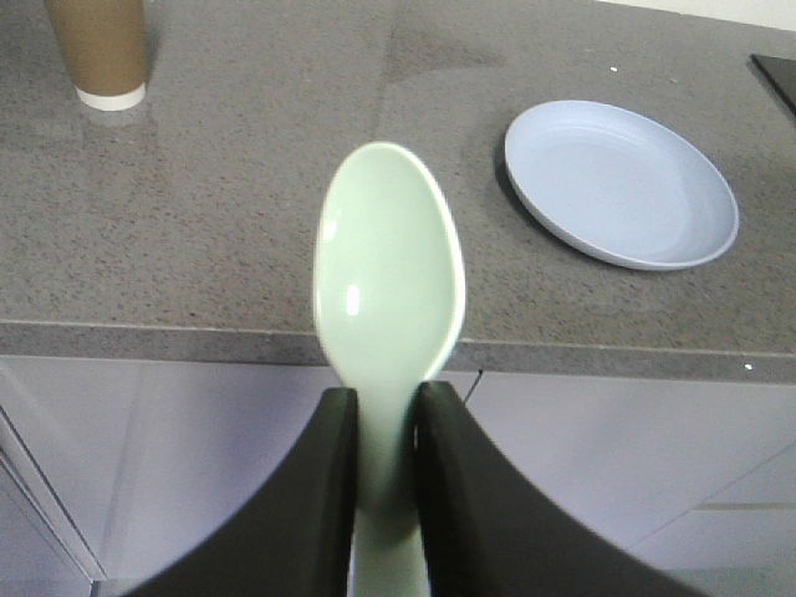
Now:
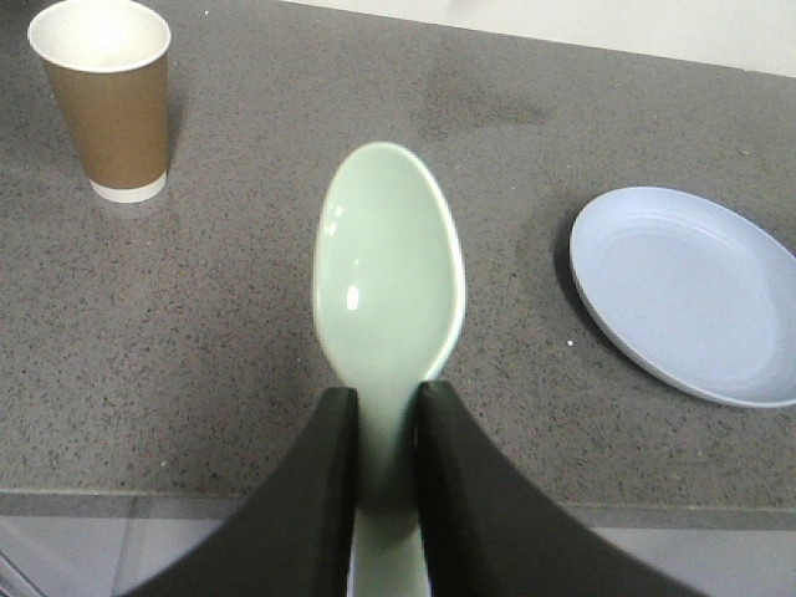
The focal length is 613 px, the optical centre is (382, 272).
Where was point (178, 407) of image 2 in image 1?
[160, 265]
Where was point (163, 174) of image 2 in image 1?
[142, 86]
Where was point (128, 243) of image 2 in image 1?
[113, 141]
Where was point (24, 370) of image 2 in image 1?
[26, 235]
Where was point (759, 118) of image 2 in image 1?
[689, 53]
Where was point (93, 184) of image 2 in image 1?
[80, 93]
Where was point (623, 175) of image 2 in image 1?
[561, 97]
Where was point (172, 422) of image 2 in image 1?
[155, 276]
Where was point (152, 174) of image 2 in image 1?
[132, 83]
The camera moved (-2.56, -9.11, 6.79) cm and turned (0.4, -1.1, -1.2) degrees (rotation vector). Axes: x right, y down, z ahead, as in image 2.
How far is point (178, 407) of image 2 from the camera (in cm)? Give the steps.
Same point in image 1: (160, 265)
Lens distortion: small
Without the rotation = (160, 265) rotated by (-0.4, 1.1, 1.2) degrees = (173, 265)
Shift in y = 265 − 407 = -142 px
Pixels from centre = 265 − 272 = -7 px
Depth = (focal length × move down − pixels from centre × move ahead) ÷ shift = (613 × (-9.11) − (-7) × 6.79) ÷ (-142) = (-5584.43 − (-47.53)) ÷ (-142) = -5536.9 ÷ (-142) = 39.0 cm
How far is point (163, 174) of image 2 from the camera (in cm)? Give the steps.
Same point in image 1: (142, 86)
Lens distortion: small
Without the rotation = (142, 86) rotated by (-0.4, 1.1, 1.2) degrees = (160, 87)
Shift in y = 87 − 174 = -87 px
Pixels from centre = 87 − 272 = -185 px
Depth = (focal length × move down − pixels from centre × move ahead) ÷ shift = (613 × (-9.11) − (-185) × 6.79) ÷ (-87) = (-5584.43 − (-1256.15)) ÷ (-87) = -4328.28 ÷ (-87) = 49.8 cm
